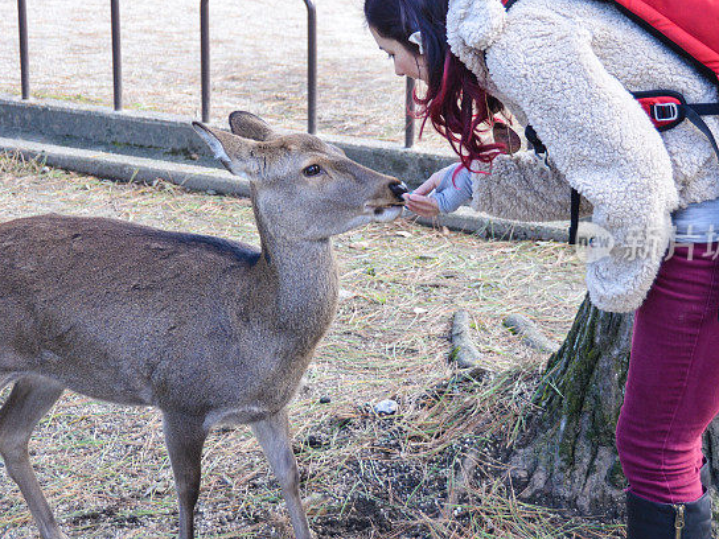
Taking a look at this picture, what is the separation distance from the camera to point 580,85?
2467mm

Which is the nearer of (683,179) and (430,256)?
(683,179)

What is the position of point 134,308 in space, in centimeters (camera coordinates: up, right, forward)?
(-12, -72, 366)

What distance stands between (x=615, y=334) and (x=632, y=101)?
4.73ft

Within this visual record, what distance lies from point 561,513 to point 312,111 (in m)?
4.22

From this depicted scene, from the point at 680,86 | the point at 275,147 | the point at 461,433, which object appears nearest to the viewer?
the point at 680,86

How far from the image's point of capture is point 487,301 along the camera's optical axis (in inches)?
221

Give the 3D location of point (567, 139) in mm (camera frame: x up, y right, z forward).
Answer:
(286, 457, 2524)

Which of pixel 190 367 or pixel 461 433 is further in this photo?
pixel 461 433

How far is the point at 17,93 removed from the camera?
910cm

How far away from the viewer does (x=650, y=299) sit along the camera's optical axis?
2.76m

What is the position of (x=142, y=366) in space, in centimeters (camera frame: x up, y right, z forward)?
(-31, -69, 362)

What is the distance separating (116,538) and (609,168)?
2236mm

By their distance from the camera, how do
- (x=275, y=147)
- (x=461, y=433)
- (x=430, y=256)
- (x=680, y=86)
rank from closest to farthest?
(x=680, y=86)
(x=275, y=147)
(x=461, y=433)
(x=430, y=256)

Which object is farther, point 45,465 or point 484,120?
point 45,465

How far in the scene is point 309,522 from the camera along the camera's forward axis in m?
3.95

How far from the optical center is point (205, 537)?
3.88 m

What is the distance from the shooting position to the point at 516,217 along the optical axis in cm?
318

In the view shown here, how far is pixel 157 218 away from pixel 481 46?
446 centimetres

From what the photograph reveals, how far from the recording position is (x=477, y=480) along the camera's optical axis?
4.03 metres

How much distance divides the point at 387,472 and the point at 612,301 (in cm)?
165

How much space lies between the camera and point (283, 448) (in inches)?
146

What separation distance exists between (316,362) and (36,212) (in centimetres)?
255
